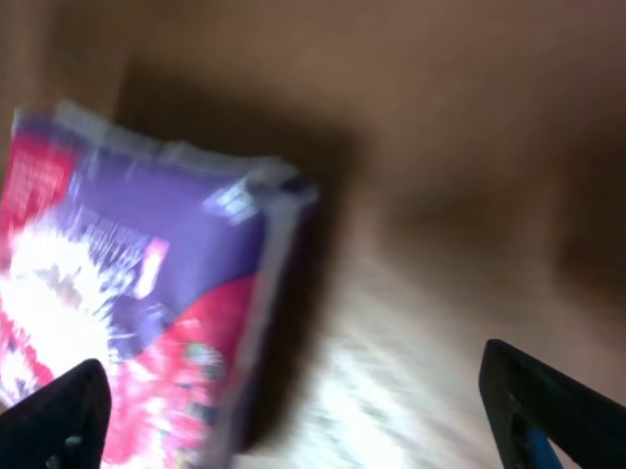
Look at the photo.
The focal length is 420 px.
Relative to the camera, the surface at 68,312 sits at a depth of 138mm.
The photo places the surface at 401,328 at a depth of 145mm.
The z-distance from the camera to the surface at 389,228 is 147mm.
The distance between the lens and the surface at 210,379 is 121mm.
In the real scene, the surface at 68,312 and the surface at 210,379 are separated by 58mm, point to point.
